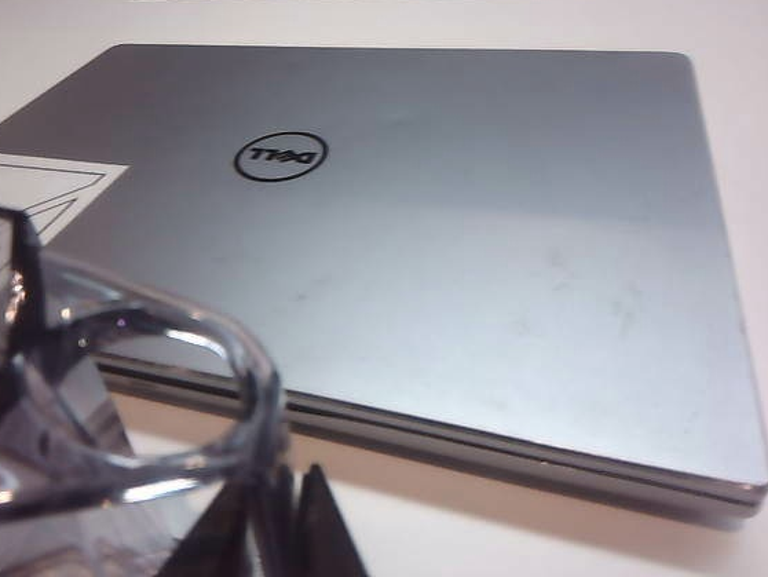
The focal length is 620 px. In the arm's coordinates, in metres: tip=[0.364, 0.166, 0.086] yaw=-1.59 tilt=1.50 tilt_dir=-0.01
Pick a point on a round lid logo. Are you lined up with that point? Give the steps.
Round lid logo: at (284, 156)
Spot straight below the gripper: below the picture
Error right in the picture ≈ -0.021 m
Error up in the picture ≈ 0.178 m
Picture right, in the arm's axes = (cos(yaw), sin(yaw)) = (cos(-1.59), sin(-1.59)) = (-0.019, -1.000)
Picture up, in the arm's axes = (-sin(yaw), cos(yaw)) = (1.000, -0.019)
Move = error right * picture right + error up * picture up = -0.021 * (-0.019, -1.000) + 0.178 * (1.000, -0.019) = (0.178, 0.018) m
New position = tip + move = (0.364, 0.166) + (0.178, 0.018) = (0.542, 0.184) m
Distance to move = sqrt(0.178^2 + 0.018^2) = 0.179 m
Lined up (within 0.02 m)? 0.179 >= 0.02, so no
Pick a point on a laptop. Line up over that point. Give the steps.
Laptop: at (467, 245)
Spot straight below the gripper: below the picture
Error right in the picture ≈ 0.045 m
Error up in the picture ≈ 0.111 m
Picture right, in the arm's axes = (cos(yaw), sin(yaw)) = (cos(-1.59), sin(-1.59)) = (-0.019, -1.000)
Picture up, in the arm's axes = (-sin(yaw), cos(yaw)) = (1.000, -0.019)
Move = error right * picture right + error up * picture up = 0.045 * (-0.019, -1.000) + 0.111 * (1.000, -0.019) = (0.110, -0.047) m
New position = tip + move = (0.364, 0.166) + (0.110, -0.047) = (0.474, 0.119) m
Distance to move = sqrt(0.110^2 + (-0.047)^2) = 0.120 m
Lined up already (within 0.02 m)? 0.120 >= 0.02, so no
